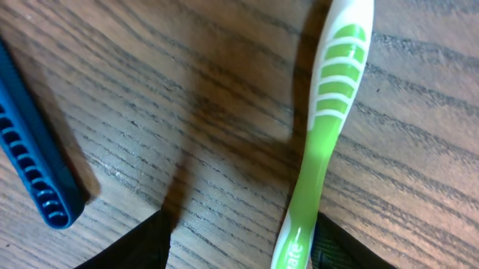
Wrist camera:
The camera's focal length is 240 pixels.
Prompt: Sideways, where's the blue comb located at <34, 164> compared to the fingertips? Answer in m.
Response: Roughly 0.067 m to the left for the blue comb located at <34, 164>.

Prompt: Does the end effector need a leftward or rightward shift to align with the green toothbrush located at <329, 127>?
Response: From what I can see, right.

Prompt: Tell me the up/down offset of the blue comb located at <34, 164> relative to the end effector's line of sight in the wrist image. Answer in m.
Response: I'd say 0.029 m up.

